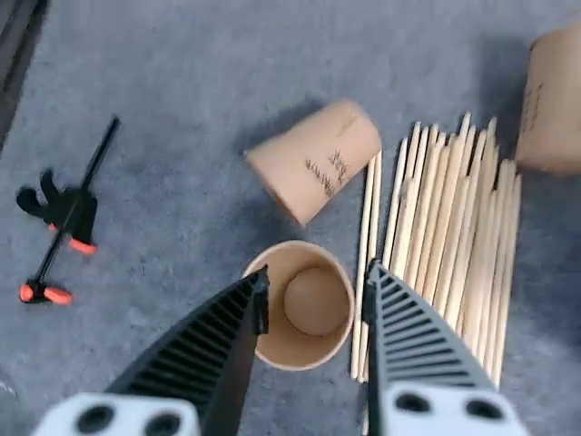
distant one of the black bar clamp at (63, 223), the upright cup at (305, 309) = The black bar clamp.
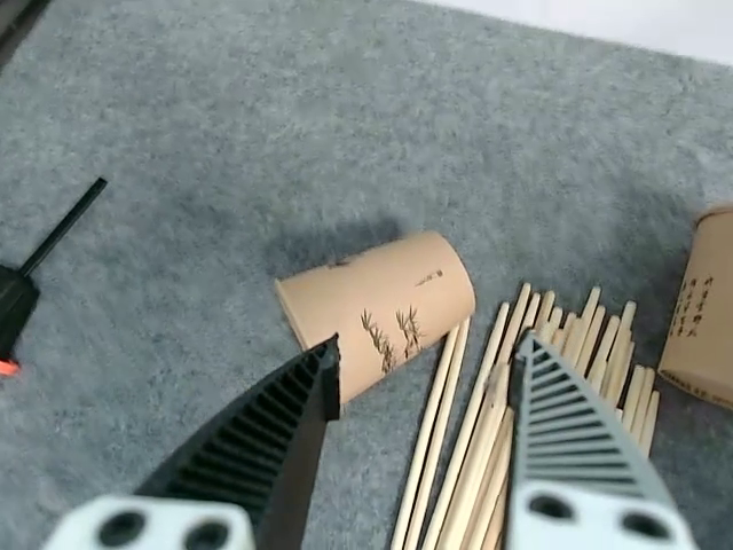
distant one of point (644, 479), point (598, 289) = Point (598, 289).
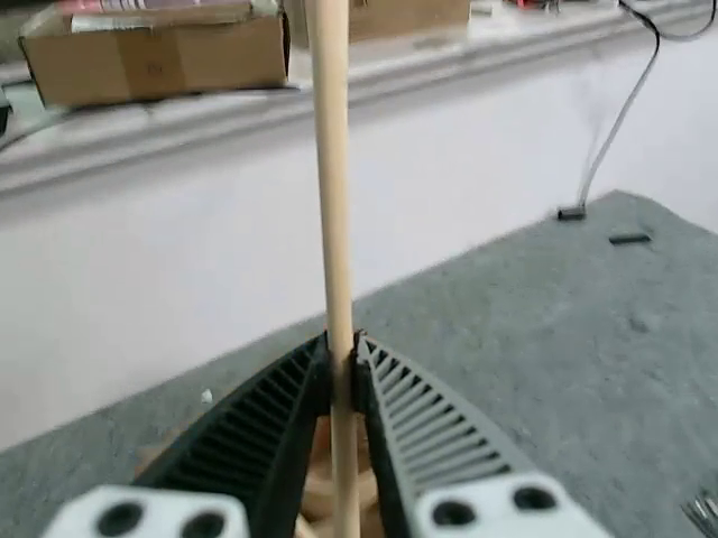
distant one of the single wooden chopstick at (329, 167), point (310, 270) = Point (310, 270).
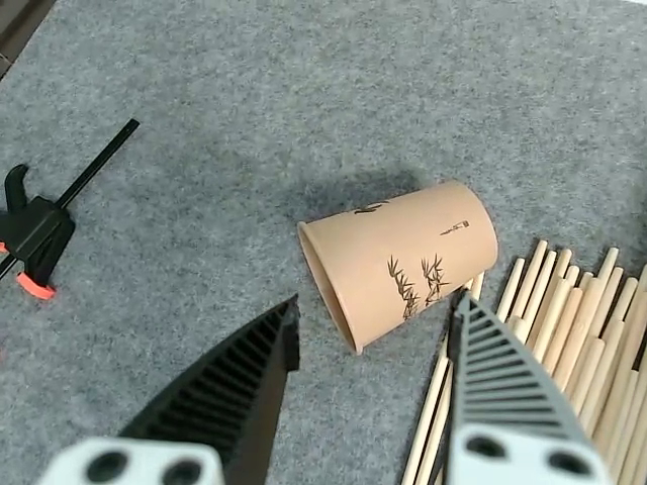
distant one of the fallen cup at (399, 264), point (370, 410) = Point (370, 410).
